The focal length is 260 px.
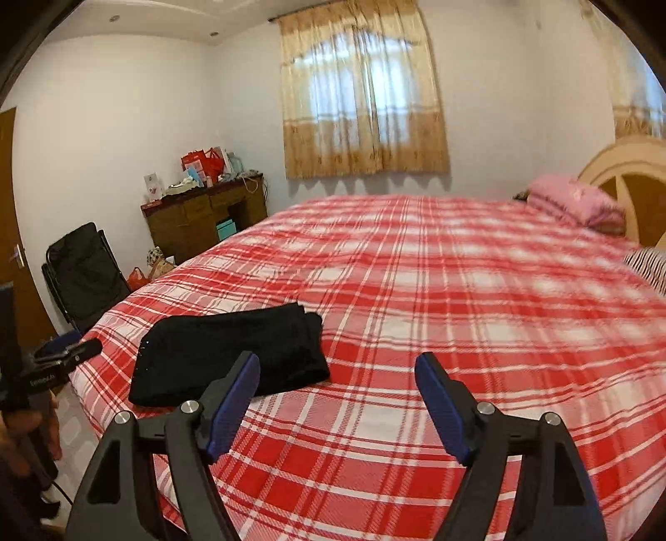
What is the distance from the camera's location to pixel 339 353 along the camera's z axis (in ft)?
1.114

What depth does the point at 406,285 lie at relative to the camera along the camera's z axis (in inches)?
18.93

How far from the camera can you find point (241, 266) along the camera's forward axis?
2.081 feet

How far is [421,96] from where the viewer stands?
164.0 cm

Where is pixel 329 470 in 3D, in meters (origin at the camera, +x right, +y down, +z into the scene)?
(-0.006, 0.179, 0.201)

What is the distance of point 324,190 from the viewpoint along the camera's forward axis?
2385mm

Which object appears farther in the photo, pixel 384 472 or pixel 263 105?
pixel 263 105

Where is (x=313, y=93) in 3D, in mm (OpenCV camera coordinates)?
(-207, -1812, 1898)

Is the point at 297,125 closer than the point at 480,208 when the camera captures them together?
No

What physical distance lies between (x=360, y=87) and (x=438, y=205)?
1.517 m

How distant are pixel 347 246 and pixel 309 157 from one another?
6.239 ft

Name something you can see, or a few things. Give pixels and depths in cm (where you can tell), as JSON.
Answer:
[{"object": "bed", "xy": [458, 291], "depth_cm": 43.7}, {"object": "pants", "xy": [233, 354]}]

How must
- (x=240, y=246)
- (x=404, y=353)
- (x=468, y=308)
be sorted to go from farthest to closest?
1. (x=240, y=246)
2. (x=468, y=308)
3. (x=404, y=353)

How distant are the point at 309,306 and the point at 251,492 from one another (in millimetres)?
319

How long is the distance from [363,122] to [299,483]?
2.370 m

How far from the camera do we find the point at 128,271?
1.638 metres

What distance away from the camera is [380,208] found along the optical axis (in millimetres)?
1095

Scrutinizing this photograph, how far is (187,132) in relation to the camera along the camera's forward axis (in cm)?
197.3
